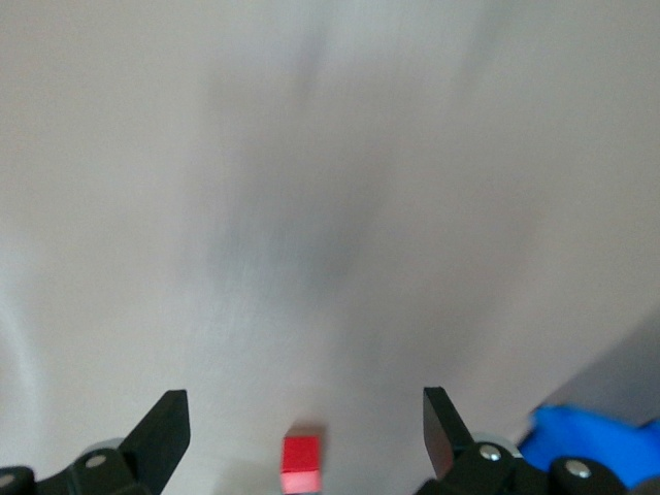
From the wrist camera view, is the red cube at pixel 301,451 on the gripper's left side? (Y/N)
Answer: Y
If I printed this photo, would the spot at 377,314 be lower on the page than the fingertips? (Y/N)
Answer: N
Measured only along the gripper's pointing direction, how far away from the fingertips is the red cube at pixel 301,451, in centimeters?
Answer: 20.1
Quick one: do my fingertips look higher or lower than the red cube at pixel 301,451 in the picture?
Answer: higher
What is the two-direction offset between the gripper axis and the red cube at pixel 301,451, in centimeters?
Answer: left: 1.7, then down: 15.9
